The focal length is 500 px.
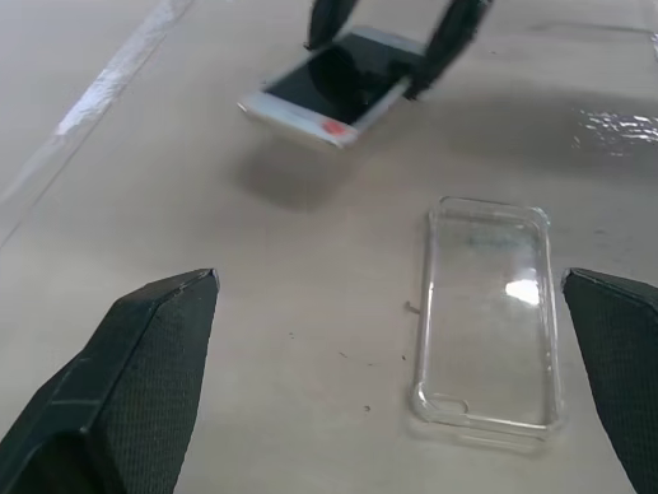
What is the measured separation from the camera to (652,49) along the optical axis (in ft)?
1.19

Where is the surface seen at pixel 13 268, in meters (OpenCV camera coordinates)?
(-0.142, 0.010, 0.228)

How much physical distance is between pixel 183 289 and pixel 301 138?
0.582 feet

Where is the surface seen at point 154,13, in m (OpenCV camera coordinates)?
(-0.131, -0.176, 0.387)

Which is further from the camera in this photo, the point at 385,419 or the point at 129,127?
the point at 129,127

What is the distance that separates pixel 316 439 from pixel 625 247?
6.99 inches

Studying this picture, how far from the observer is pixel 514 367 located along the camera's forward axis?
0.652 feet

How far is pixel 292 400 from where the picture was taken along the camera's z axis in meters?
0.19

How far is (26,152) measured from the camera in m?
0.28

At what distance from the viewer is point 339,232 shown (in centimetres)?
24.4

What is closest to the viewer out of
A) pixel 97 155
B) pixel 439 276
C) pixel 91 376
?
pixel 91 376

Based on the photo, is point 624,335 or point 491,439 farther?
point 491,439

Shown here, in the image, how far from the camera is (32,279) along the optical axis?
8.82 inches

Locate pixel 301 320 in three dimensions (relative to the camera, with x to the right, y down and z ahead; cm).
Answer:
(-1.2, 3.1, 21.2)

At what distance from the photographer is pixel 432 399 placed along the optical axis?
0.621 ft

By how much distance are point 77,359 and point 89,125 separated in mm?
270

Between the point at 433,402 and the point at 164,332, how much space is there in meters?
0.14

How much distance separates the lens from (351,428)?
0.594ft

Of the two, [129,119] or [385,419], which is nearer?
[385,419]

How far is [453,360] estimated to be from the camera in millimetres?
200

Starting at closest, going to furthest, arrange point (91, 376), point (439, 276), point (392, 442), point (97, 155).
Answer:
point (91, 376) < point (392, 442) < point (439, 276) < point (97, 155)

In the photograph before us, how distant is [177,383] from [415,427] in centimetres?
12.5
